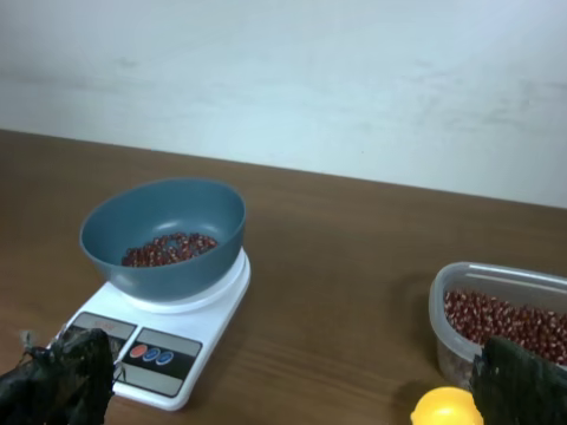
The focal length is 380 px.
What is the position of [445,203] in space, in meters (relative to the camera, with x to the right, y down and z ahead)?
(0.268, -0.015, 0.621)

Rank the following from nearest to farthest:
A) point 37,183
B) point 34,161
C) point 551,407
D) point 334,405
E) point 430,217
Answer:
point 551,407
point 334,405
point 430,217
point 37,183
point 34,161

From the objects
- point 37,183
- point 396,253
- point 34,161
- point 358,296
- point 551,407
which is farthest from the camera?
point 34,161

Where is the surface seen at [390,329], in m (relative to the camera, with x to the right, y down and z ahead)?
(0.115, 0.126, 0.405)

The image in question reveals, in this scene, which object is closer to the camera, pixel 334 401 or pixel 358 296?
pixel 334 401

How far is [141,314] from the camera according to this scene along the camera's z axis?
40.1 centimetres

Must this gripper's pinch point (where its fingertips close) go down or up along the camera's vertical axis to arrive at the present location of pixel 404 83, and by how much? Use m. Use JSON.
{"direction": "up", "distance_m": 0.235}

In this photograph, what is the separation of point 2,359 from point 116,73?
546 mm

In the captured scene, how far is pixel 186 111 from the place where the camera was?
737mm

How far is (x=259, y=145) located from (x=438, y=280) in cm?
45.3

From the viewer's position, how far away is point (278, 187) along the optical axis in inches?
26.48

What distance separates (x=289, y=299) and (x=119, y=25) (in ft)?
1.903

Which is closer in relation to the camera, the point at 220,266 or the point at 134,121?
the point at 220,266

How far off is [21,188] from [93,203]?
15.6 cm

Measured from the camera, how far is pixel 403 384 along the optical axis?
35.2 cm

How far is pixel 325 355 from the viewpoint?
0.380 metres

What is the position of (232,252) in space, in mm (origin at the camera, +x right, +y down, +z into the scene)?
(-51, 40, 391)

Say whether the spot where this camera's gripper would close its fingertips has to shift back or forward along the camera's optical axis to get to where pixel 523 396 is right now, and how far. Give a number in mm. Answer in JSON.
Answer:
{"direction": "back", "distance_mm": 20}

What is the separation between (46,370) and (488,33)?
2.031 feet

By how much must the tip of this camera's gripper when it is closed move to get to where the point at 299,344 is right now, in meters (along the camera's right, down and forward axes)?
(0.013, 0.100, 0.299)

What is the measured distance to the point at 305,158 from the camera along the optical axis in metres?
0.708

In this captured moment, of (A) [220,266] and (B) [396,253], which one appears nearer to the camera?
(A) [220,266]

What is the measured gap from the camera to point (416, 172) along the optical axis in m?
0.653

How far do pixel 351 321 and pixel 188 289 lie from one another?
17.7 cm

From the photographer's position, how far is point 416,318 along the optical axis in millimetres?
418

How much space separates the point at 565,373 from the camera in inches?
2.76

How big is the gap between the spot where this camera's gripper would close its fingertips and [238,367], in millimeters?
304
